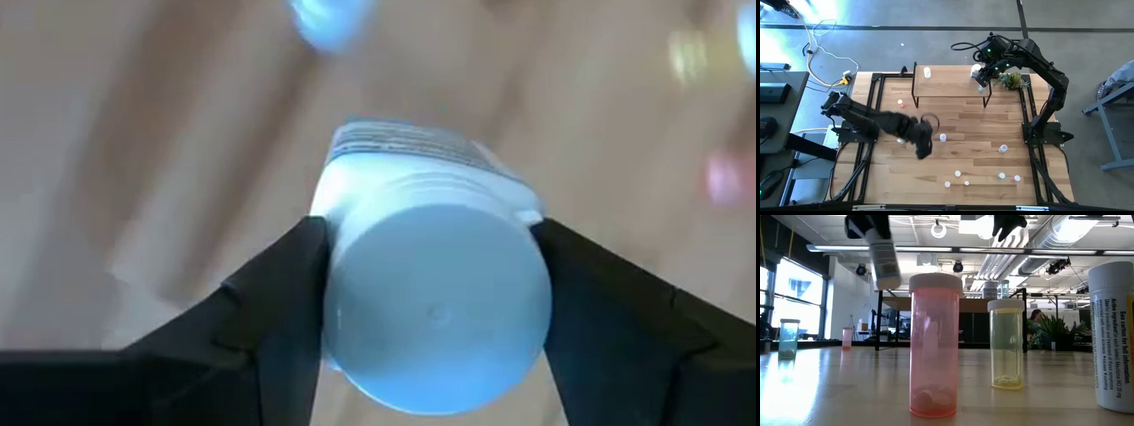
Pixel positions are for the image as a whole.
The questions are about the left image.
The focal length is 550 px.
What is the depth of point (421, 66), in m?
0.289
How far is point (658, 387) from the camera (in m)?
0.065
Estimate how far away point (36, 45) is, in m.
0.262
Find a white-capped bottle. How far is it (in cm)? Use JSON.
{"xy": [434, 290], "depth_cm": 9.0}
